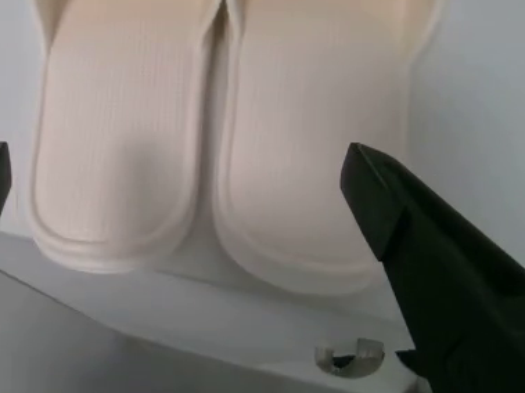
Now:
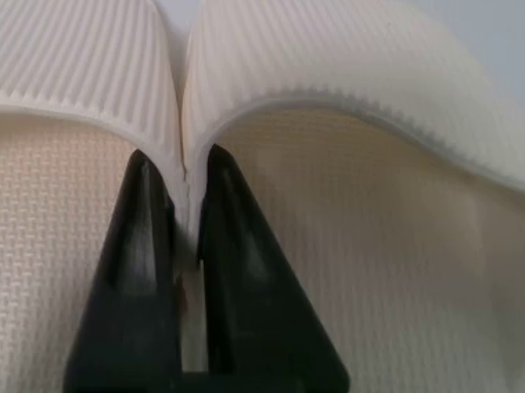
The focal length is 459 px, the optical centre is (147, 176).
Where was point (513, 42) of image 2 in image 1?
out of view
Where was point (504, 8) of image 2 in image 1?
out of view
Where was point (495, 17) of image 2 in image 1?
out of view
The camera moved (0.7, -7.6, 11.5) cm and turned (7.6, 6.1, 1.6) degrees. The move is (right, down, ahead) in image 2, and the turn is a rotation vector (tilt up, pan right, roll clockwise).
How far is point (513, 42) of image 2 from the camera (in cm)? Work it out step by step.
Same point in image 1: out of view, so can't triangulate
Estimated depth ≈ 18.7 cm
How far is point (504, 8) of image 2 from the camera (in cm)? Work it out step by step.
Same point in image 1: out of view, so can't triangulate
Estimated depth ≈ 19.8 cm
